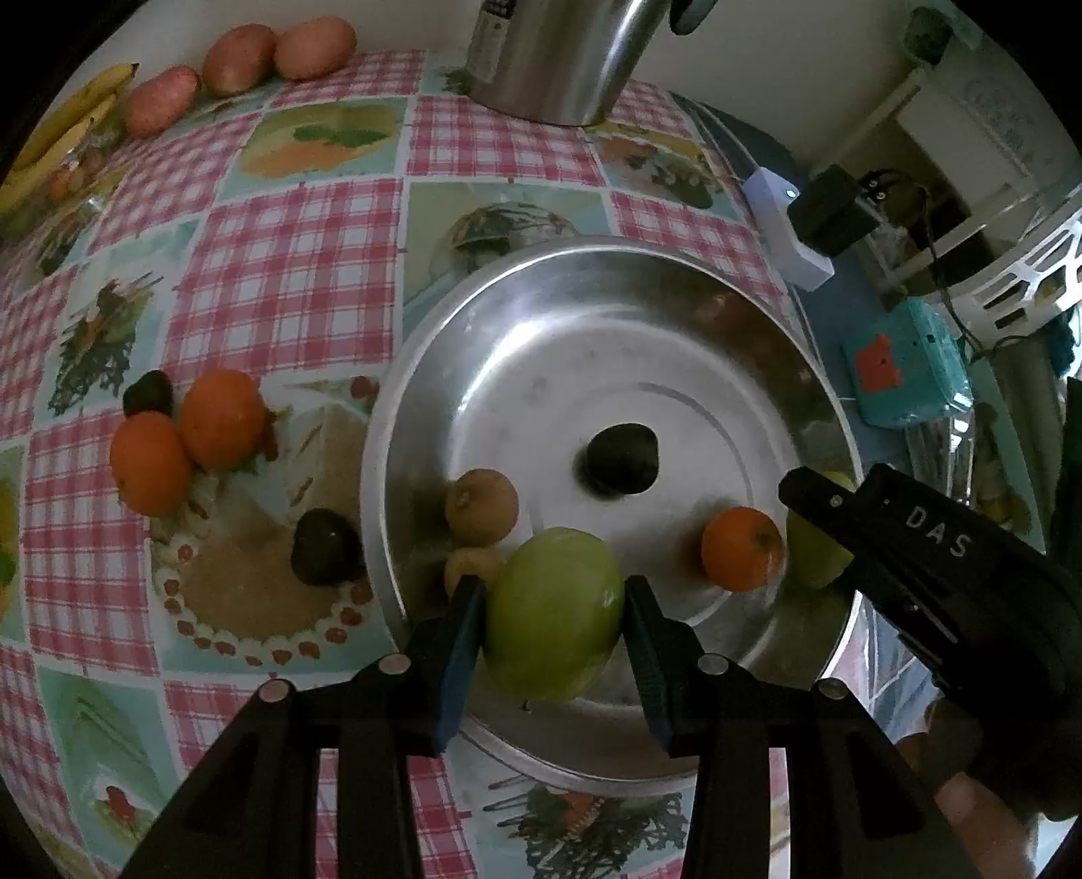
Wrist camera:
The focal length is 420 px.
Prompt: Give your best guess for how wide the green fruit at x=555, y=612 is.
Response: Around 3.6 cm

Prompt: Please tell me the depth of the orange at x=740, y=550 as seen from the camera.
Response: Around 15.2 cm

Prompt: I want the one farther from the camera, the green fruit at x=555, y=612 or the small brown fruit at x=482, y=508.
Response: The small brown fruit

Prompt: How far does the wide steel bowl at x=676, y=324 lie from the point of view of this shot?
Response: Around 19.4 cm

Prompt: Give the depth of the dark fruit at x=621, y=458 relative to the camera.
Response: Around 15.5 cm

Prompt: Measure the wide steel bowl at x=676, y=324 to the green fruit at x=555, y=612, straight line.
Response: Around 15.8 cm

